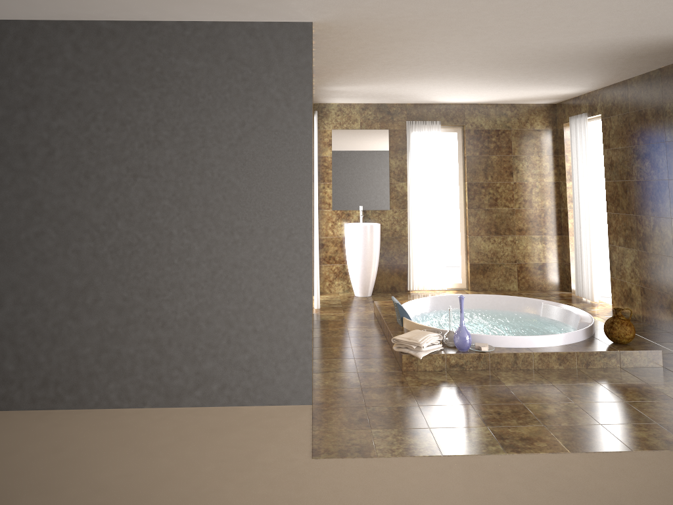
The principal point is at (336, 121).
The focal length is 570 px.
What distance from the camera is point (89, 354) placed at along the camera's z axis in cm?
359

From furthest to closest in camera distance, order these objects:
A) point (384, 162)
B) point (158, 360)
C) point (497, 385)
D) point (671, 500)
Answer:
point (384, 162) > point (497, 385) > point (158, 360) > point (671, 500)

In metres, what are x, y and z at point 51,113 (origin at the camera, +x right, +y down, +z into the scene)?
(-1.88, -0.06, 3.75)

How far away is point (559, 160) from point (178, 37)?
226 inches

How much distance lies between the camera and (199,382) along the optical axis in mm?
3600

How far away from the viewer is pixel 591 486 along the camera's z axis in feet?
8.58

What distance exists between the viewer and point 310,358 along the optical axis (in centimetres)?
364

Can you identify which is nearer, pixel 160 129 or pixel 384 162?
pixel 160 129

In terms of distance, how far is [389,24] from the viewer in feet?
13.0

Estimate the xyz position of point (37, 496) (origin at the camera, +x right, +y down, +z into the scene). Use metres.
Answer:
(-1.34, 1.68, 2.56)

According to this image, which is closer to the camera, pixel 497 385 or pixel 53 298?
pixel 53 298

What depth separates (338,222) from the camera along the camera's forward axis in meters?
7.52

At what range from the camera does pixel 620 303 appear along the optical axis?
617cm

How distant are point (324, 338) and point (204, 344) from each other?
5.97 ft

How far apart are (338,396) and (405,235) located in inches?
154

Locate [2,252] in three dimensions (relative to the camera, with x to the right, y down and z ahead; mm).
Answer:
(-2138, 840, 3641)

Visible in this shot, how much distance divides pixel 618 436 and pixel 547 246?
4.63m

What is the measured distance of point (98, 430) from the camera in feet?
10.7

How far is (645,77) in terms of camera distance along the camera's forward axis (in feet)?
18.8

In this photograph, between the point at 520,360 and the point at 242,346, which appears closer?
the point at 242,346

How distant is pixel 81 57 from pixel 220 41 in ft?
3.05

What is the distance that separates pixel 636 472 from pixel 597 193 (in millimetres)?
5056

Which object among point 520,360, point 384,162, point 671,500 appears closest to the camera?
point 671,500
